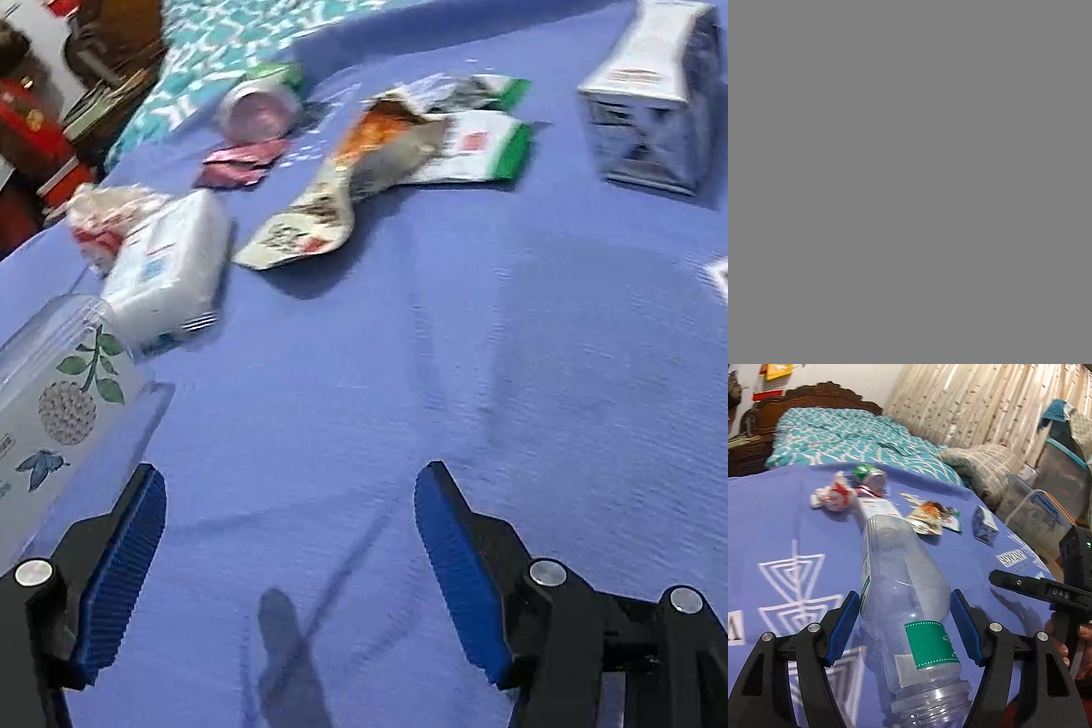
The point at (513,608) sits 0.07 meters from the camera.
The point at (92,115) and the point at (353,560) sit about 2.01 meters from each other.
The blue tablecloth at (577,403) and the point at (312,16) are 0.83 meters apart.
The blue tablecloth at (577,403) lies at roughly 0.14 meters from the camera.
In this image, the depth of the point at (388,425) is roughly 0.17 meters.
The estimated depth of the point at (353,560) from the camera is 0.14 meters.
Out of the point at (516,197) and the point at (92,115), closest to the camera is the point at (516,197).
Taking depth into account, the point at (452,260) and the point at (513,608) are 0.15 meters apart.
